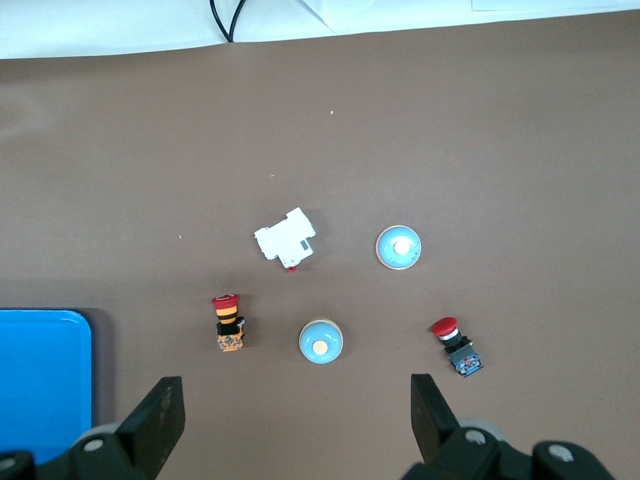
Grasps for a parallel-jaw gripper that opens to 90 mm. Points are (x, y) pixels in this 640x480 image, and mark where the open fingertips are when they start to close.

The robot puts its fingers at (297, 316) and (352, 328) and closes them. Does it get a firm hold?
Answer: No

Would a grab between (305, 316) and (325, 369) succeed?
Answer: Yes

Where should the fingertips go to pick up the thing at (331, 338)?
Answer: [[293, 334], [348, 346]]

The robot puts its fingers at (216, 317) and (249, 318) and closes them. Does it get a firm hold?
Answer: Yes

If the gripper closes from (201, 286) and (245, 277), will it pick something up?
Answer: No

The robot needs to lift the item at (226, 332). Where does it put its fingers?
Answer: [[214, 323], [251, 318]]

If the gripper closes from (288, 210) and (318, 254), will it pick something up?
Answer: Yes

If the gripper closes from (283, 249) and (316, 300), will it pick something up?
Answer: No

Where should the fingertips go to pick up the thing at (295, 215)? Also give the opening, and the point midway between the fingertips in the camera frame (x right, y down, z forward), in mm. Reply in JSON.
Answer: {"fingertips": [[276, 219], [305, 266]], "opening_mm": 80, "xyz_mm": [-46, 2, 568]}

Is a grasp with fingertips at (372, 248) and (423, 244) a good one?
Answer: Yes

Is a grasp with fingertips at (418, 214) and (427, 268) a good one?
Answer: No

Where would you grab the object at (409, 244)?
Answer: [[394, 275], [399, 218]]

